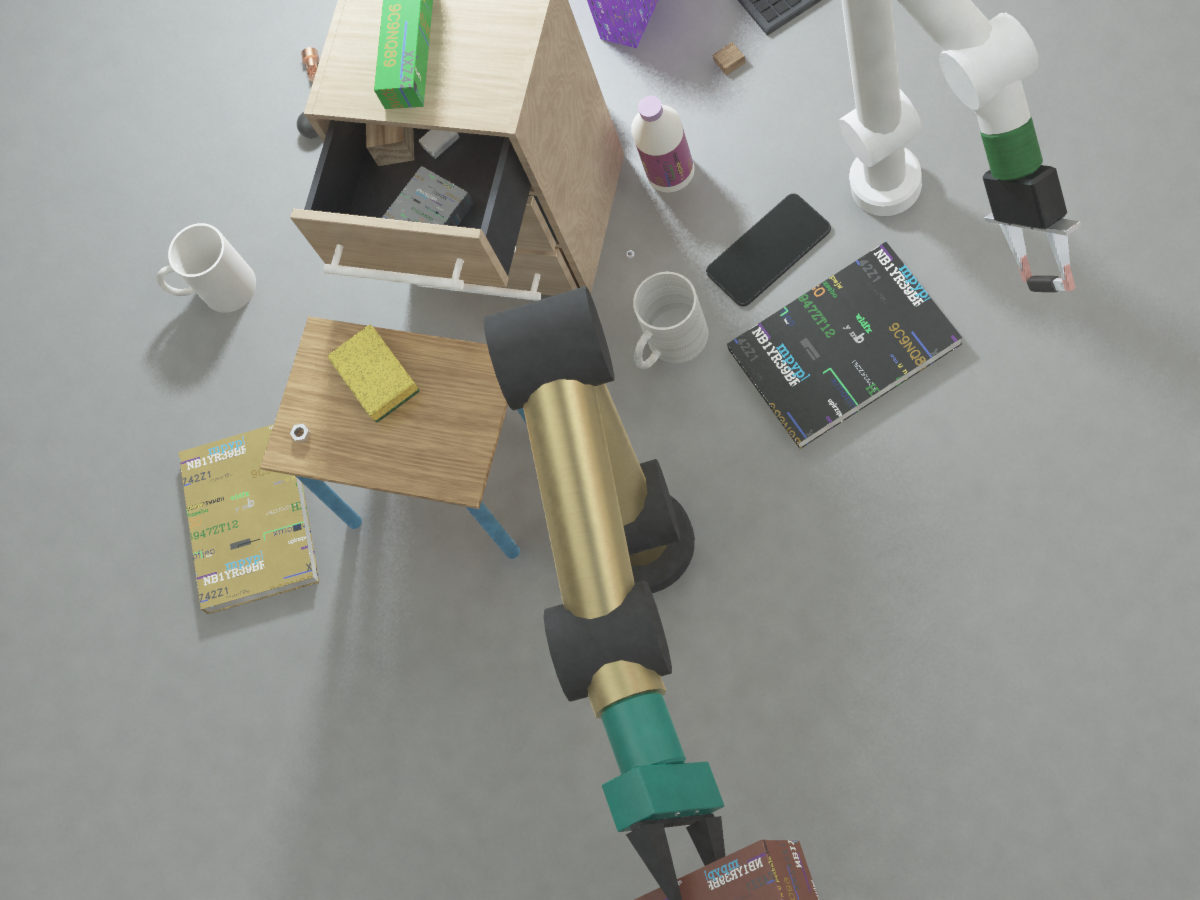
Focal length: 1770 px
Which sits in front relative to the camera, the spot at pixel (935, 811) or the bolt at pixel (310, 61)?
the spot at pixel (935, 811)
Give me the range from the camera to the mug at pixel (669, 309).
7.5 feet
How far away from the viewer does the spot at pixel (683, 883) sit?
5.6 feet
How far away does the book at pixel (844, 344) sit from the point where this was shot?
7.3 feet
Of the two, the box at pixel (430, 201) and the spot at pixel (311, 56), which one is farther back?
the spot at pixel (311, 56)
